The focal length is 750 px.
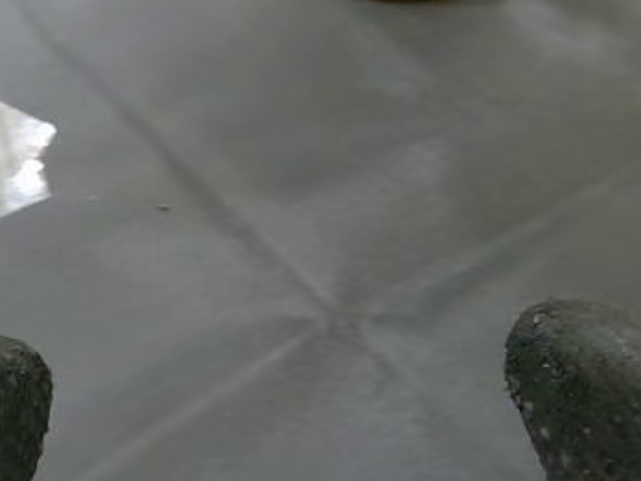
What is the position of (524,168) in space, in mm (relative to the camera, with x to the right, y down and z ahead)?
(51, -18, 200)

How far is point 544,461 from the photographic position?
9.4 centimetres

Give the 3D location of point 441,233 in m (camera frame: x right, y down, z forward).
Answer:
(0.028, -0.001, 0.183)

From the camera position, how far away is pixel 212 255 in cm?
17.4

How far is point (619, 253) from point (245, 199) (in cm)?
8.9

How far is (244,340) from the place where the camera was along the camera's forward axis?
15.8 cm

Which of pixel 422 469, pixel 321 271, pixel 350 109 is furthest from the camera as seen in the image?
pixel 350 109

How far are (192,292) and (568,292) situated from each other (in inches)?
3.29

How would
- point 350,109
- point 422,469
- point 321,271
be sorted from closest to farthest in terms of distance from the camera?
point 422,469 < point 321,271 < point 350,109

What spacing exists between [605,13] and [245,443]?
7.28 inches

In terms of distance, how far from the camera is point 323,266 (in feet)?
0.569

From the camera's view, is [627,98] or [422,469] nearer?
[422,469]

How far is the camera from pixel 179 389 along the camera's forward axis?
0.149 m

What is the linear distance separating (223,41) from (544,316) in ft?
0.553

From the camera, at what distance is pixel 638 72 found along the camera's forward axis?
22.9cm

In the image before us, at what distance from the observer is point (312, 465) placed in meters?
0.139

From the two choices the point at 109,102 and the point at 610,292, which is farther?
the point at 109,102

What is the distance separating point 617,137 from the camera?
209mm

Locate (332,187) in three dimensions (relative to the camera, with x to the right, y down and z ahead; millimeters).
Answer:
(2, -13, 192)

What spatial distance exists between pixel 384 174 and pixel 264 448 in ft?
0.274

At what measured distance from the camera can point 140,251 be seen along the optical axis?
0.572ft

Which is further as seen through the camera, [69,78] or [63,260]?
[69,78]
